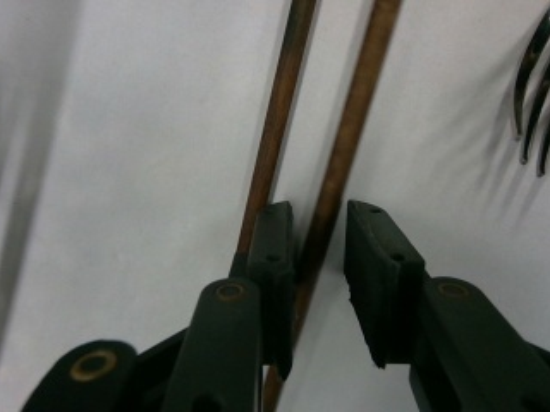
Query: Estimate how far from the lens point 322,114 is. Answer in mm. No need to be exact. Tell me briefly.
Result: 104 millimetres, roughly.
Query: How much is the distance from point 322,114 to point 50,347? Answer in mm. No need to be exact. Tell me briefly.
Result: Around 115 millimetres, point to point.
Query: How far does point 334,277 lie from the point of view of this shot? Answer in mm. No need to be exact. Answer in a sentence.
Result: It's about 106 millimetres away.
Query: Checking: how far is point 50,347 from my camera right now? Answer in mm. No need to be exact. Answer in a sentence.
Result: I'd estimate 125 millimetres.
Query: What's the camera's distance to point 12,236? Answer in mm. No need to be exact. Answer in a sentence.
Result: I'd say 120 millimetres.
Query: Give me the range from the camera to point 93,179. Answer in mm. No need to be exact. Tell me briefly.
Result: Looks like 114 millimetres.
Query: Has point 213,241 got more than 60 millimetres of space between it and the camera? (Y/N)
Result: Y
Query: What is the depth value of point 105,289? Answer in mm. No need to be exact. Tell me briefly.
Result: Somewhere near 119 millimetres.
